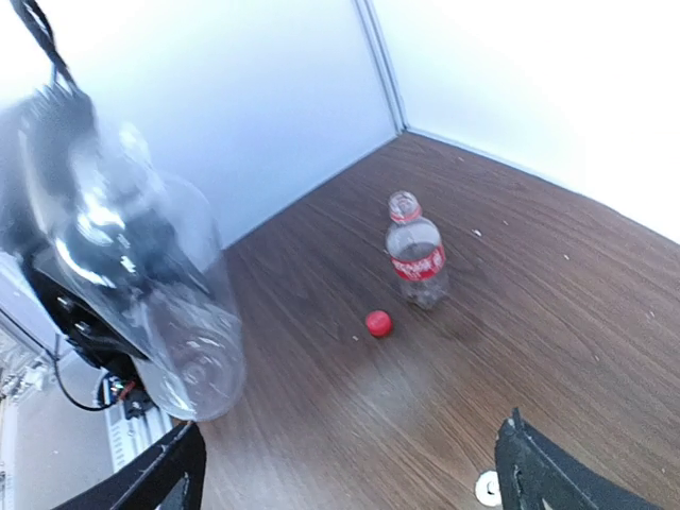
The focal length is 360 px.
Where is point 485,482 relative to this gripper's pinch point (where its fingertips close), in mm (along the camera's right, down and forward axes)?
(131, 164, 184)

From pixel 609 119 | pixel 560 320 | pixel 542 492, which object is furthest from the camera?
pixel 609 119

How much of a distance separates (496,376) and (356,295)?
0.732 feet

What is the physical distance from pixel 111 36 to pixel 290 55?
35.2cm

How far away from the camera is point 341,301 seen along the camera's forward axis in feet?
1.654

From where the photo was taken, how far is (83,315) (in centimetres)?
16.3

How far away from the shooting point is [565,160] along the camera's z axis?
509 millimetres

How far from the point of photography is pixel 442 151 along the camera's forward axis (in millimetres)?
701

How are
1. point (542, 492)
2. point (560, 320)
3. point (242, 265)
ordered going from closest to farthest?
point (542, 492) → point (560, 320) → point (242, 265)

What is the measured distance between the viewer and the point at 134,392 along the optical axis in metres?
0.474

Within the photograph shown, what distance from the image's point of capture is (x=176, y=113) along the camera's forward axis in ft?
1.888

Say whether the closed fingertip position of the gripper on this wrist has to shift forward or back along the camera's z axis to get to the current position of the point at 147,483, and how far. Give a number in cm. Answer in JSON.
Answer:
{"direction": "back", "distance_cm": 3.3}

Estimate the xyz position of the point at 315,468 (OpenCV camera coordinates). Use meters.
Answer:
(-0.033, 0.232, 0.341)

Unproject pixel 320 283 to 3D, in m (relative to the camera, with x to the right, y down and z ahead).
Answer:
(-0.038, 0.046, 0.544)

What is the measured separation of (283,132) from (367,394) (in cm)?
54.4

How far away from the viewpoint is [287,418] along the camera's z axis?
39.6cm

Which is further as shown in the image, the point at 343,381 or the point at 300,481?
the point at 343,381

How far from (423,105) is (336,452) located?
698 mm

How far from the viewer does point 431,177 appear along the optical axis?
0.646 metres

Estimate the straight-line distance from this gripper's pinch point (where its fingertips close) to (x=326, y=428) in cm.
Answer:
31.6

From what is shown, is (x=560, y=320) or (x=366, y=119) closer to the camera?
(x=560, y=320)

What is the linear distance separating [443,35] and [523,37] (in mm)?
172

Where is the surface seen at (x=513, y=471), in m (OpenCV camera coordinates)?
(0.046, 0.060, 0.079)

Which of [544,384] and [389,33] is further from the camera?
[389,33]

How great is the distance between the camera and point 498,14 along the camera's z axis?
441 millimetres

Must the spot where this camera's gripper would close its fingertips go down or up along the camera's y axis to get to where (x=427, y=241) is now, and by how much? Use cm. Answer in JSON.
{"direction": "up", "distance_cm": 6.6}
